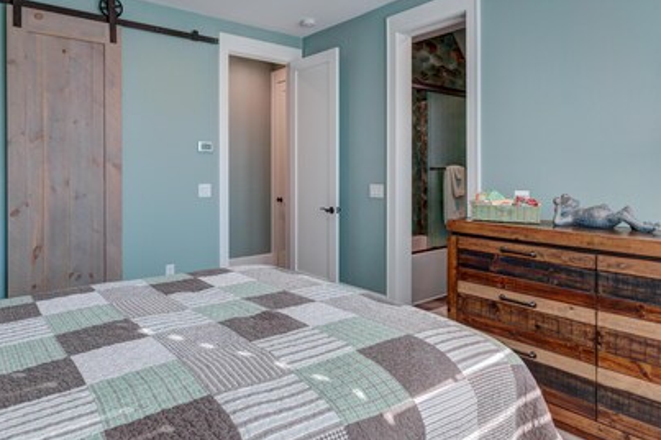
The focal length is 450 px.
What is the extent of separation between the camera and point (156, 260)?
12.2ft

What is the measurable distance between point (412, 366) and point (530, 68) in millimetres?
2302

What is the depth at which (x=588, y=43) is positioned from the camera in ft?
8.05

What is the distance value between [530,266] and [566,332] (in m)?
0.33

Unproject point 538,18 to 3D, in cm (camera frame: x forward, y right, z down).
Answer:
(263, 127, -123)

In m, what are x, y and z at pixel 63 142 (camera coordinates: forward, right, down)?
(3.18, -1.95, -0.58)

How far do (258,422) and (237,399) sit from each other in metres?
0.07

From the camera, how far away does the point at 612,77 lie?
7.80ft

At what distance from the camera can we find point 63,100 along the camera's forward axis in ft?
10.3

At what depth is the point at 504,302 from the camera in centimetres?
240

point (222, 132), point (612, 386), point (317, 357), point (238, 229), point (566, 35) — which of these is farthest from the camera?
point (238, 229)

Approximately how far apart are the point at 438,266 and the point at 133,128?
10.0ft

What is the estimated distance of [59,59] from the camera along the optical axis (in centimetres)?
311

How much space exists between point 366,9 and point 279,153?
7.71ft

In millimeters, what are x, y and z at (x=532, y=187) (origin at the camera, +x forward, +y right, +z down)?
(2764, 1243, -209)

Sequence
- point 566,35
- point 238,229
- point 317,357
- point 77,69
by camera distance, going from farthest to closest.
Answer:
point 238,229
point 77,69
point 566,35
point 317,357

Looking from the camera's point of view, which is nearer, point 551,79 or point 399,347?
point 399,347

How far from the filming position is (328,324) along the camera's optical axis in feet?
4.42

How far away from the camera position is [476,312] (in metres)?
2.54

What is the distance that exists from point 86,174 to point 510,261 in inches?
117

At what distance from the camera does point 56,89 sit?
3.12 metres

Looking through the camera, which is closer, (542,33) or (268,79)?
(542,33)

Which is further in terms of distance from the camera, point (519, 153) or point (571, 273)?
point (519, 153)
